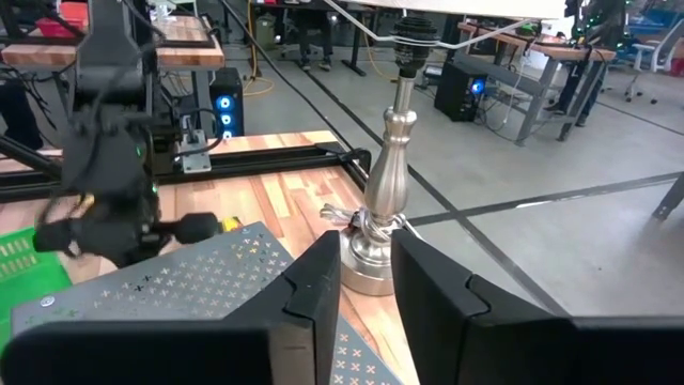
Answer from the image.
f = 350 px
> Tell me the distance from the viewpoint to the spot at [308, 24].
439.6 centimeters
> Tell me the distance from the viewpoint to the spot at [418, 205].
216.9 centimeters
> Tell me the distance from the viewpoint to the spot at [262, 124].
291.2 centimeters
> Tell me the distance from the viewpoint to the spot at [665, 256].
201.0 centimeters
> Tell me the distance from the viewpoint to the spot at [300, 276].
7.5 centimeters
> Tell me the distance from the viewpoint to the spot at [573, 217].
224.3 centimeters
